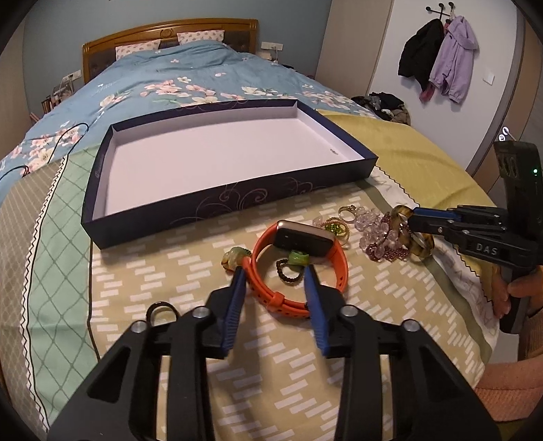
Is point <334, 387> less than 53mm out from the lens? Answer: no
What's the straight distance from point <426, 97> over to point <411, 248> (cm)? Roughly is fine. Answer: 169
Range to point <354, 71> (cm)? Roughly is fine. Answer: 166
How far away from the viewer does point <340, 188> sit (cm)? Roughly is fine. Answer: 22
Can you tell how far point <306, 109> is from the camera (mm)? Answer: 308
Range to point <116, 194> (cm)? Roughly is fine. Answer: 17
